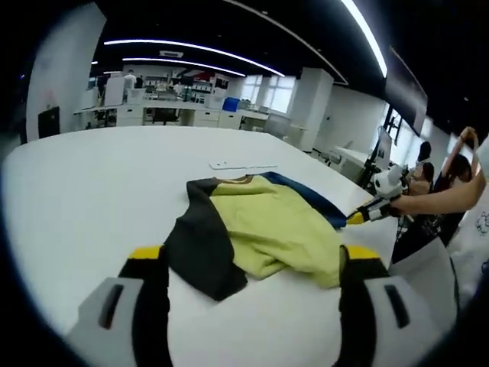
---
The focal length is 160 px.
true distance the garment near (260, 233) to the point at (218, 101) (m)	2.59
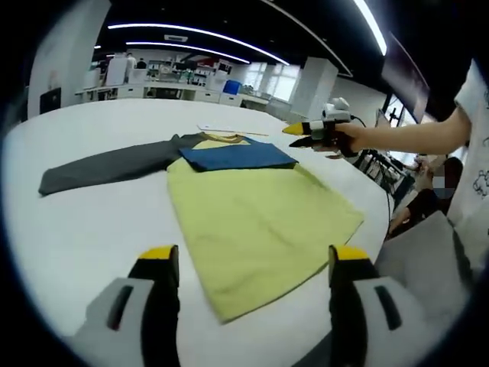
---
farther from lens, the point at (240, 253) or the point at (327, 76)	point at (327, 76)
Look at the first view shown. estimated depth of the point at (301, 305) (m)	0.19
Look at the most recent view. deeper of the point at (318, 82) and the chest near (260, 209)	point at (318, 82)
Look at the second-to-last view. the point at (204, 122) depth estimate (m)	2.31
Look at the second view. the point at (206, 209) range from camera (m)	0.22
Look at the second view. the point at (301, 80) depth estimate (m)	3.88
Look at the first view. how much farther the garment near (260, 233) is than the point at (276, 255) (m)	0.04
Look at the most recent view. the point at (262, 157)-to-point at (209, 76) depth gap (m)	1.73
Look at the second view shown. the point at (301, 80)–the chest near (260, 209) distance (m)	4.88
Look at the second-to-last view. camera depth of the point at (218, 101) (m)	2.42
